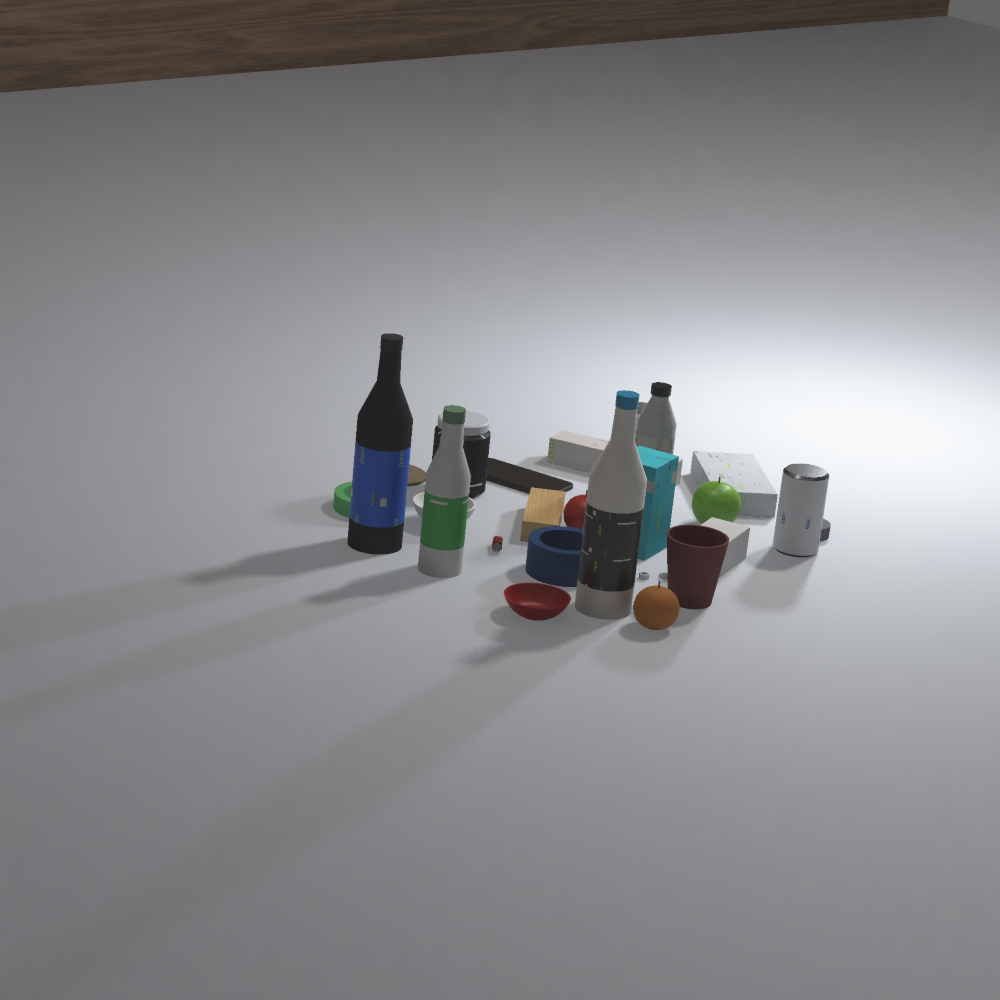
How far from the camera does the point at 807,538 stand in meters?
3.724

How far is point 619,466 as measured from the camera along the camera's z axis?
3388 millimetres

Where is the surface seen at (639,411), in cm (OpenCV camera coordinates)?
(21.8, -13.8, 408.7)

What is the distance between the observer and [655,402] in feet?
12.544

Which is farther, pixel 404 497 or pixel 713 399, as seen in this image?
pixel 713 399

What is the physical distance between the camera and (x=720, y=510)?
12.404 feet

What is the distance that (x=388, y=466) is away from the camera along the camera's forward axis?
3547mm

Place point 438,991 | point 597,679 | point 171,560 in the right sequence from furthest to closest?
point 171,560
point 597,679
point 438,991

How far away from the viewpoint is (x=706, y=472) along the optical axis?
154.82 inches

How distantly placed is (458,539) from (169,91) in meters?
3.058

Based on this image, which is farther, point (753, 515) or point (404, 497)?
point (753, 515)

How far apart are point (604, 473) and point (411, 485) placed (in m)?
0.537

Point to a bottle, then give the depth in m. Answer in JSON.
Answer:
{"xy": [381, 459], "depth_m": 3.542}

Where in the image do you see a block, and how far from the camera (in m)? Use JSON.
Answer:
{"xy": [542, 510], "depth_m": 3.728}

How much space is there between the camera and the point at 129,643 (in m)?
3.232

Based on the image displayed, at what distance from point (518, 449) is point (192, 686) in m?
1.057

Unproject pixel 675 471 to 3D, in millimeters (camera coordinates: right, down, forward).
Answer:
(247, -40, 3679)

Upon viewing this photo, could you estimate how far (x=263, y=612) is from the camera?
3.363 meters

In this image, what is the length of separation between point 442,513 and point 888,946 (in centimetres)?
103.3
